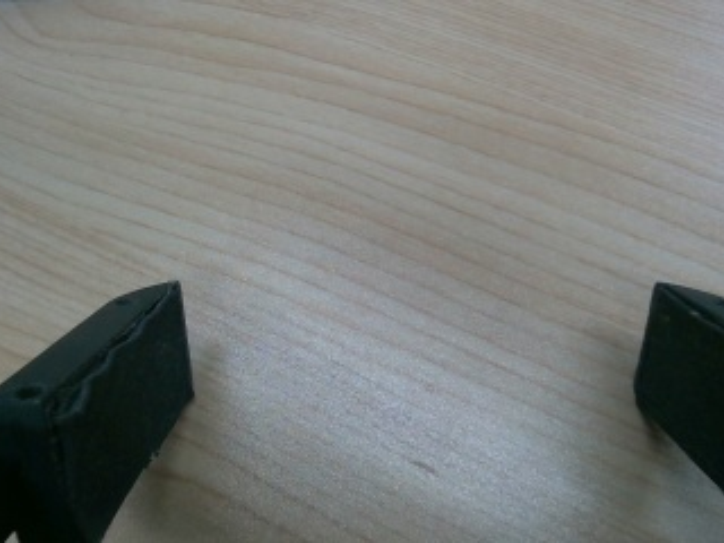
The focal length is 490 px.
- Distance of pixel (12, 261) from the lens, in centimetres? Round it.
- about 11cm
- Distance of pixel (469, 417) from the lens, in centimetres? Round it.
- about 9cm
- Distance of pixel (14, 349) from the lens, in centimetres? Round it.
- about 10cm
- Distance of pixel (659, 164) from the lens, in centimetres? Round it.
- about 12cm
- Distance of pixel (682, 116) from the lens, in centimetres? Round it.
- about 13cm
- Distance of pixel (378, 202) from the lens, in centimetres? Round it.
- about 12cm
